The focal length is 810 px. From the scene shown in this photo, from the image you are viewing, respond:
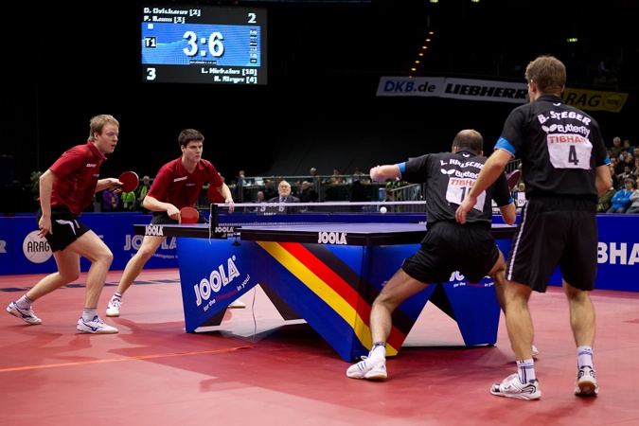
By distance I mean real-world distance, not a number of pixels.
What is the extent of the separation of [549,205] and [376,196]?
1588cm

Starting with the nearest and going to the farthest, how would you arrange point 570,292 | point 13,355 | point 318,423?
point 318,423 → point 570,292 → point 13,355

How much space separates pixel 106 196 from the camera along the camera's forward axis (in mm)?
19922

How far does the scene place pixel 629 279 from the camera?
1071 cm

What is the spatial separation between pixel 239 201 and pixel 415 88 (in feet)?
27.5

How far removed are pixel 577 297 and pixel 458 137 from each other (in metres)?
1.41

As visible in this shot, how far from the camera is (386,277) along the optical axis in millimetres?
5738

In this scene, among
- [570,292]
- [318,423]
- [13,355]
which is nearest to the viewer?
[318,423]

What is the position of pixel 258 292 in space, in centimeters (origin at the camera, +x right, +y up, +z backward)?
(-81, -105, -1075)

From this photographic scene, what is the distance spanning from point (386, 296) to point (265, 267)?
1.26 meters

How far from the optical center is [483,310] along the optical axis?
6.37m

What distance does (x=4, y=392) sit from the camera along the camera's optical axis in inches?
187

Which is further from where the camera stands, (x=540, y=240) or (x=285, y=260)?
(x=285, y=260)

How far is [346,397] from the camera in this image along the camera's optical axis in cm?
462

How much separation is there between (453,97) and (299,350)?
20543mm

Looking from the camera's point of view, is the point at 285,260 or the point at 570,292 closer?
the point at 570,292

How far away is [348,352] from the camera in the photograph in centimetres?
564

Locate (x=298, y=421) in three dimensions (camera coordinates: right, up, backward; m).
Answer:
(-0.11, -1.06, -4.07)

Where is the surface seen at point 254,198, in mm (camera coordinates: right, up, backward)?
(-1663, 373, -20516)

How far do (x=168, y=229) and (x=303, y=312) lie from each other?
1519 millimetres

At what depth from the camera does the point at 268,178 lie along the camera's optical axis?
845 inches

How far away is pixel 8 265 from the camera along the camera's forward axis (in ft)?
43.3

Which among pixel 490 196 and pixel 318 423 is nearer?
pixel 318 423
